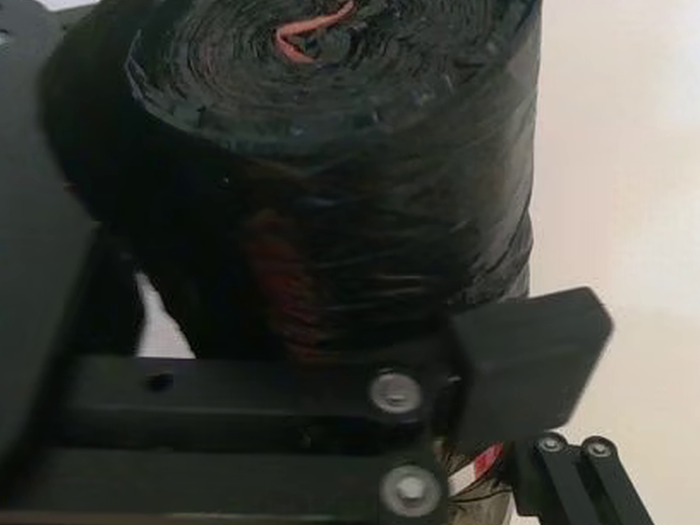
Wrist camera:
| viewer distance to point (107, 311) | 3.7 inches |
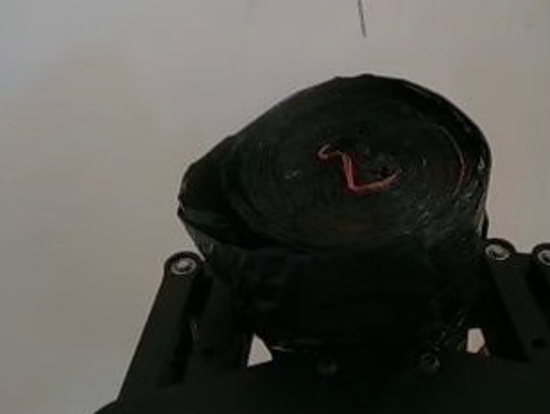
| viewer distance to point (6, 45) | 7.8 inches |
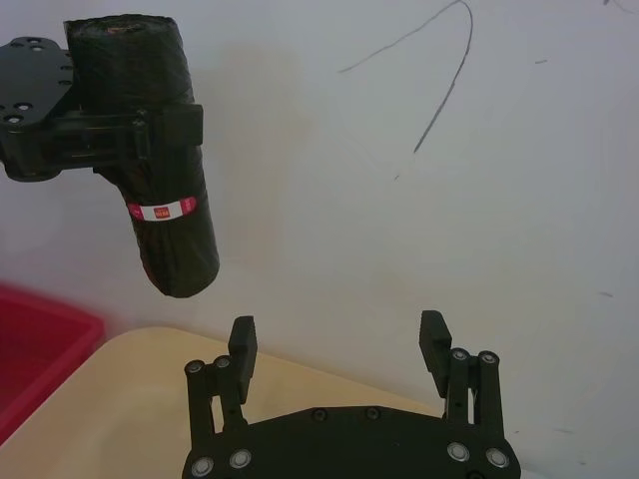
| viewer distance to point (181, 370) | 15.0 inches |
